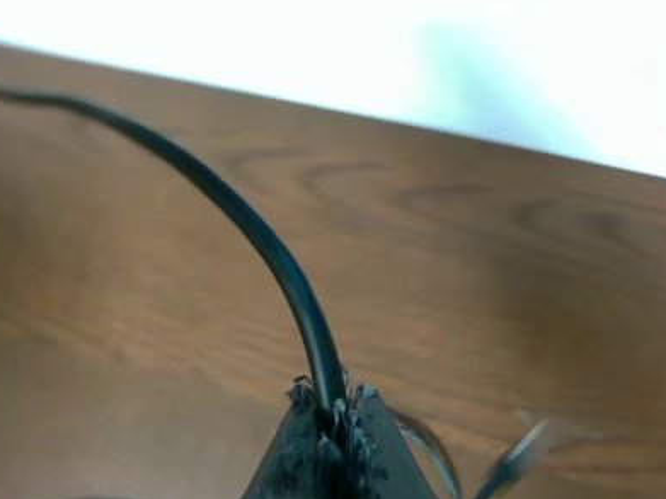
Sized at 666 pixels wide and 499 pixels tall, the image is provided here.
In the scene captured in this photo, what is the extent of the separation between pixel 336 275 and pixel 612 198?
328 mm

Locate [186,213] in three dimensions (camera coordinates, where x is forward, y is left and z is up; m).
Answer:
(0.613, 0.163, 0.040)

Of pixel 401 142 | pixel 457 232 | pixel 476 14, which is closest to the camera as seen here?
pixel 476 14

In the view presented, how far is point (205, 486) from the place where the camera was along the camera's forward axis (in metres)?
0.495

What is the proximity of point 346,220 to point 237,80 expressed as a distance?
22.2 cm

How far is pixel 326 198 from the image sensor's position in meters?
0.623

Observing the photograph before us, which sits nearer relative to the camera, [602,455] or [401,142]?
[602,455]

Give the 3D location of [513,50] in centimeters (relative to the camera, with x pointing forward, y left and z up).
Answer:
(52.6, -17.3, 19.1)

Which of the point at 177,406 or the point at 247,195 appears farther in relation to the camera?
the point at 247,195

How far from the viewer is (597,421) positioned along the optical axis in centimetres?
52.5

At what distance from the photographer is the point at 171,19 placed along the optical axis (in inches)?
23.55

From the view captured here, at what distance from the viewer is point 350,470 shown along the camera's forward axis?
0.069 meters

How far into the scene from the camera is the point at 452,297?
1.888 feet

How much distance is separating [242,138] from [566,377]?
1.433 ft

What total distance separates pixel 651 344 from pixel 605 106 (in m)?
0.245

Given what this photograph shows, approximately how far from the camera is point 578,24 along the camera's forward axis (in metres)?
0.485

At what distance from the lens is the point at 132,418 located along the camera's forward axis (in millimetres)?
519

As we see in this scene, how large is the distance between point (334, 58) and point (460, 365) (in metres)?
0.345

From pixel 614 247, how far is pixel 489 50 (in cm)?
25.5

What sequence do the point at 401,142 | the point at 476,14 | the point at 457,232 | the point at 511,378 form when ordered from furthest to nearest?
1. the point at 401,142
2. the point at 457,232
3. the point at 511,378
4. the point at 476,14

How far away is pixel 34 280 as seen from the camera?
0.575 m

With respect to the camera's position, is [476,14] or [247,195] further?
[247,195]

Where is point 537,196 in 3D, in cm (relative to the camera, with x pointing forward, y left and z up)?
(62.8, -23.2, 6.0)
